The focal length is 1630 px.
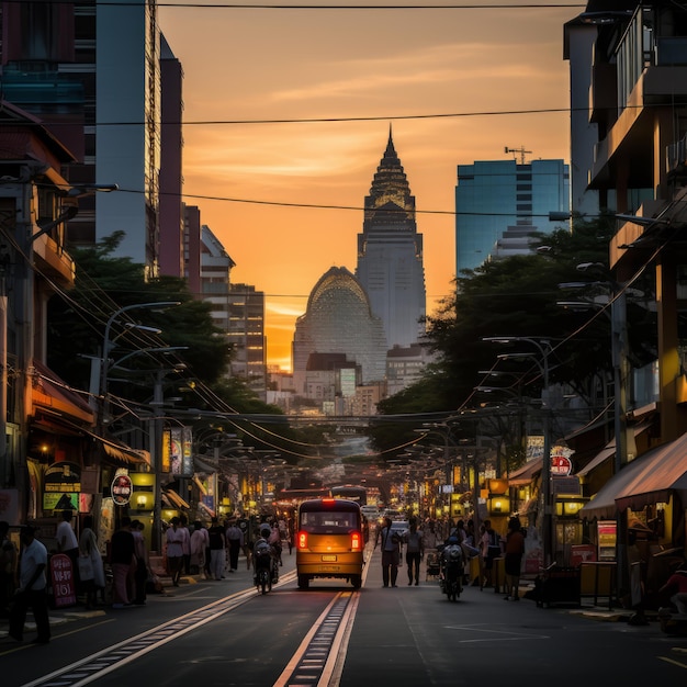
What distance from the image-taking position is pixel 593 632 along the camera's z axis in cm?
2819

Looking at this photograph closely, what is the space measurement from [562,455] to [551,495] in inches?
177

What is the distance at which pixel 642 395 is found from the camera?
51.9 m

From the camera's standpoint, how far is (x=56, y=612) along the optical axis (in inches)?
1380

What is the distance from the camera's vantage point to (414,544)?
51.2 m

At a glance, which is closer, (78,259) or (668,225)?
(668,225)

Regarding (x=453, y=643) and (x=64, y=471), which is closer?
(x=453, y=643)

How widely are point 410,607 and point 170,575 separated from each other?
18.6 m

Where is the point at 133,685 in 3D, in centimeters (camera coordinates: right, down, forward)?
(-245, 399, 1903)

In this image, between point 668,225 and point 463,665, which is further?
point 668,225

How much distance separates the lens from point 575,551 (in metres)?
44.6

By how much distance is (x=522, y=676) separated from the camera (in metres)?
19.8

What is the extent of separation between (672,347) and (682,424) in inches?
89.1

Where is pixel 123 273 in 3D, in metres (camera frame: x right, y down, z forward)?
(-10.78, -3.41, 79.94)

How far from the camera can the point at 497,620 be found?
31.5 metres

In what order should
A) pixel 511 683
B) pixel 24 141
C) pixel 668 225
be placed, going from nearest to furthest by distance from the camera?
pixel 511 683 < pixel 668 225 < pixel 24 141

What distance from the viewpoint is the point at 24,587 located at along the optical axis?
25.9 meters

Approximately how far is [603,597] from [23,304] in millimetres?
20193

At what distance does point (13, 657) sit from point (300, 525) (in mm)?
27241

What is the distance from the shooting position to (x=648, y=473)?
3597 centimetres

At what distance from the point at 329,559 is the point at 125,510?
21174mm

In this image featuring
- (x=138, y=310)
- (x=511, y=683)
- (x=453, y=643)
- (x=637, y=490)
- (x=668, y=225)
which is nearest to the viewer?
(x=511, y=683)

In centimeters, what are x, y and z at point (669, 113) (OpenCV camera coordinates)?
(934, -658, 4669)
